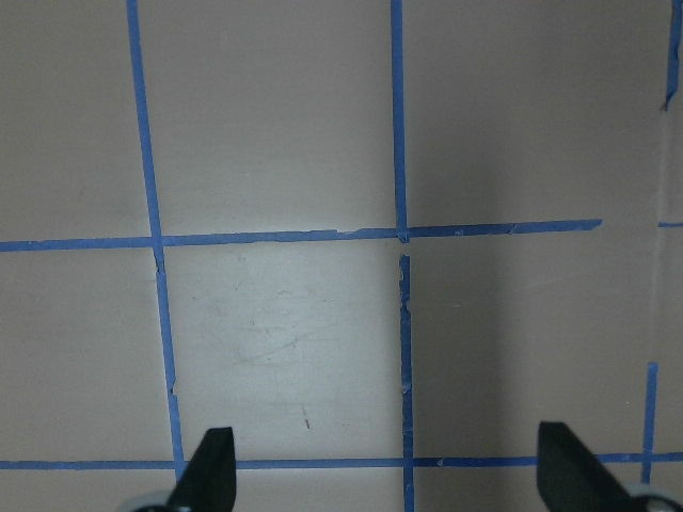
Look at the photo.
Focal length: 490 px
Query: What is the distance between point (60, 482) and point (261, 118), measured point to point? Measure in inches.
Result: Close to 17.7 in.
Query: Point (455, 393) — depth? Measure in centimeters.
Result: The camera is 50.0 cm from point (455, 393).
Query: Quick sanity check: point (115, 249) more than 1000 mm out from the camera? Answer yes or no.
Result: no
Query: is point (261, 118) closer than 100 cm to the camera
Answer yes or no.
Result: yes
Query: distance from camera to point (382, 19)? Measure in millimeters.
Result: Maybe 445 mm.
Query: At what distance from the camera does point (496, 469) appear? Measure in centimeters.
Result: Roughly 51.2 cm.
